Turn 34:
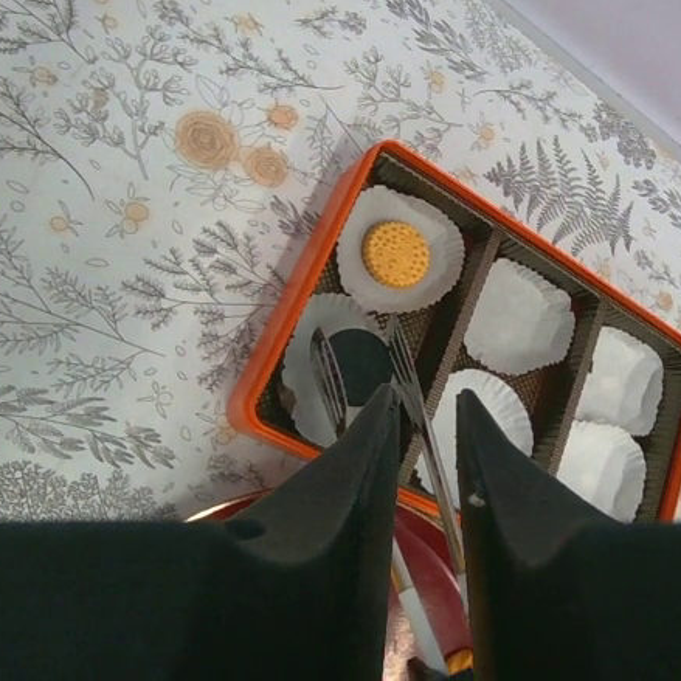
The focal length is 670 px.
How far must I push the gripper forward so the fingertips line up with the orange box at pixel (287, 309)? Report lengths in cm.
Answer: ~17.1 cm.
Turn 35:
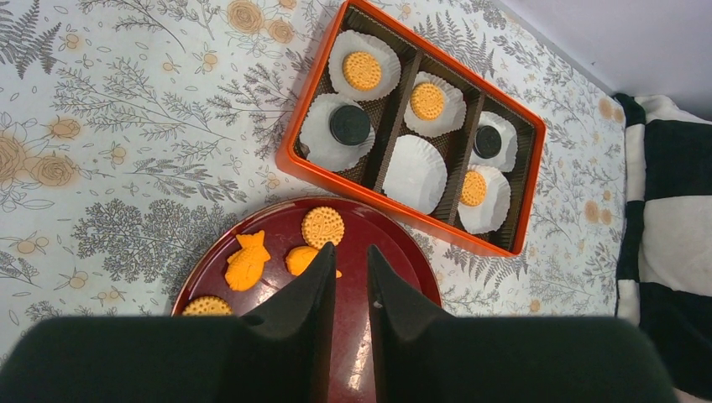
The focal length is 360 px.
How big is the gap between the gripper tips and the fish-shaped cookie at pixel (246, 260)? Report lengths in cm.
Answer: ~23.2 cm.
